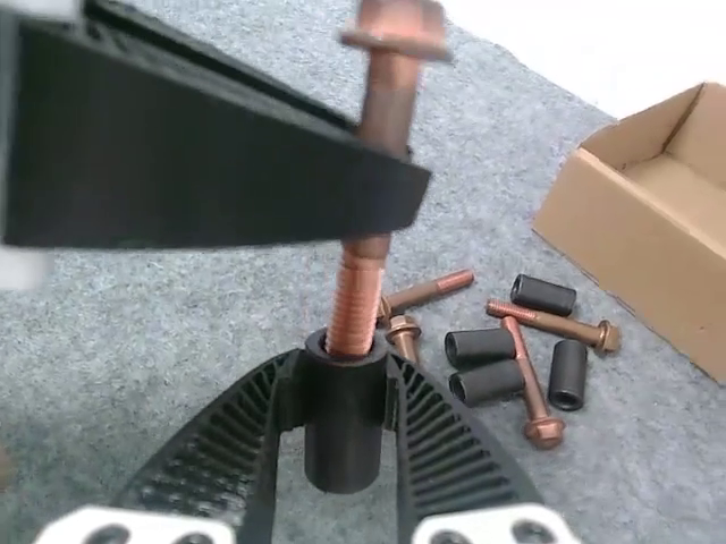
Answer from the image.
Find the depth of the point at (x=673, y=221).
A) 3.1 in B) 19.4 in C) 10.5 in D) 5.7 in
C)

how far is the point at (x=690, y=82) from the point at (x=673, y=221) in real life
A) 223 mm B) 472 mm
A)

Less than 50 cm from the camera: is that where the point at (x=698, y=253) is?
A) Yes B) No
A)

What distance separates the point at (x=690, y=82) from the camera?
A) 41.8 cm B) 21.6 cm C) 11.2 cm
A)

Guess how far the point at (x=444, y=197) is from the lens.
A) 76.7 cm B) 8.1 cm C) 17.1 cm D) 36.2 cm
D)

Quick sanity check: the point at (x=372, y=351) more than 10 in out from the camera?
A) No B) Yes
A)

